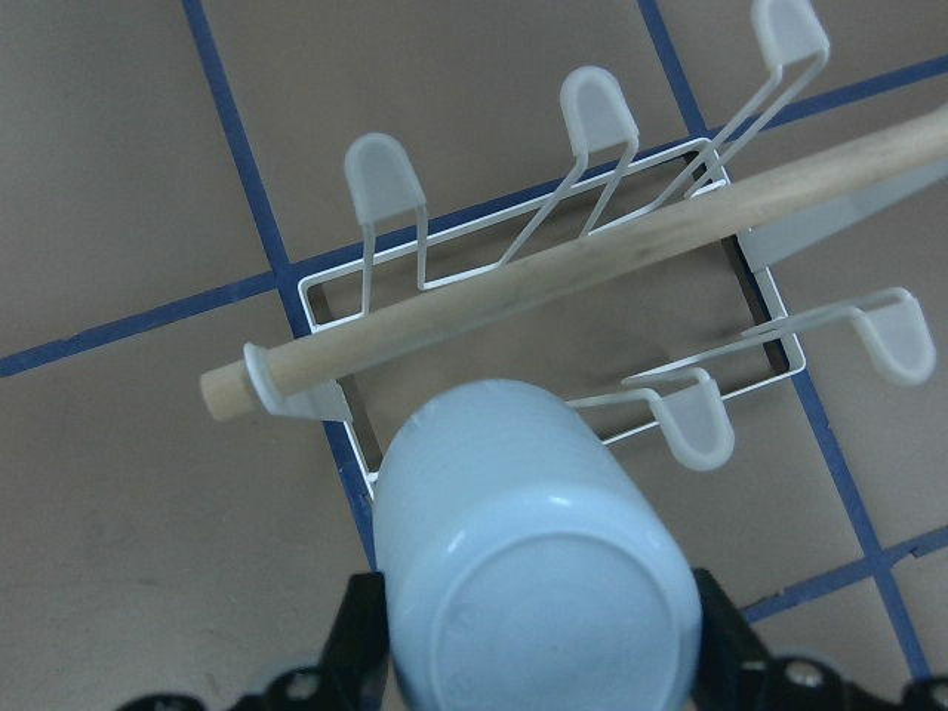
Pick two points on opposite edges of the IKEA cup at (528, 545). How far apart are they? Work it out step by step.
True span ≈ 6.6 cm
Edge pixels: (375, 545), (677, 545)
Span in the image = 677 − 375 = 302 px
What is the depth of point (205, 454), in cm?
34.1
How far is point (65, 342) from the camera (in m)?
0.343
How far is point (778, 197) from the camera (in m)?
0.184
